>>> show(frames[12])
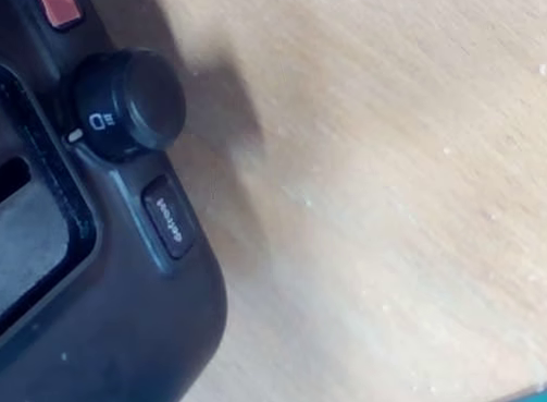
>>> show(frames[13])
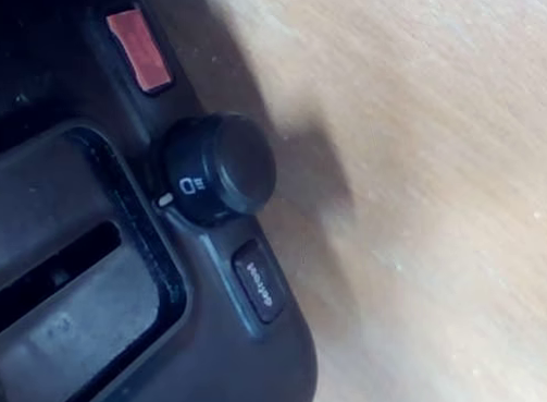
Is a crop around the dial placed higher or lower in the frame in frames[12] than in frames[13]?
higher
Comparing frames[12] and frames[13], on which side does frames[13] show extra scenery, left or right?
left
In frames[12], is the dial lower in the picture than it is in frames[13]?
no
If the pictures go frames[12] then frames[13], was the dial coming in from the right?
no
